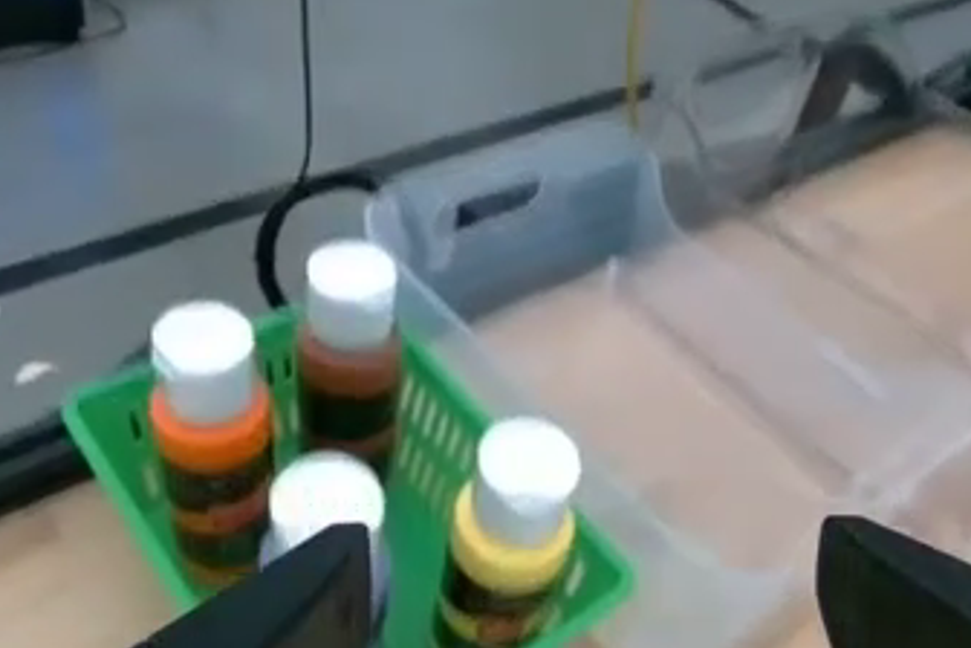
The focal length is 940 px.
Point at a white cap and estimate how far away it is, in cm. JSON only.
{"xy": [530, 467], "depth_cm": 24.2}
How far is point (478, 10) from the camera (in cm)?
257.2
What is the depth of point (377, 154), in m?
2.02
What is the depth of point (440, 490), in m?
0.34
